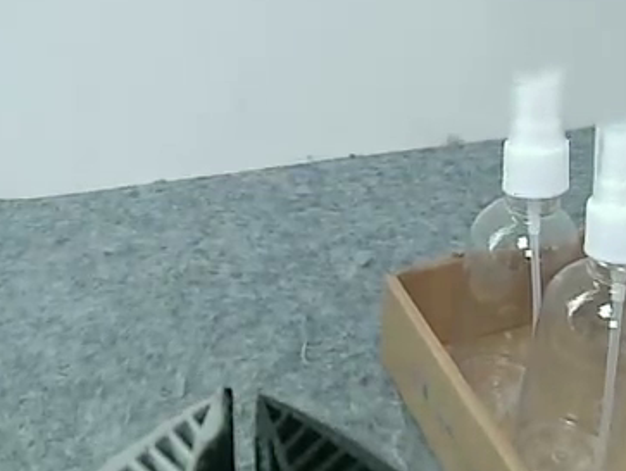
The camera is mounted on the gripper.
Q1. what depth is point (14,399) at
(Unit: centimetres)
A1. 30.7 cm

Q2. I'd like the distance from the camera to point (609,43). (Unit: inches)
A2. 19.0 in

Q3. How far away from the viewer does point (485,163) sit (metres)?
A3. 0.451 m

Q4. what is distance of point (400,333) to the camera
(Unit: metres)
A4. 0.305 m

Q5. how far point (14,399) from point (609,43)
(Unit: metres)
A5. 0.389 m

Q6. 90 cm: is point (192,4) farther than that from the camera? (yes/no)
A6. no

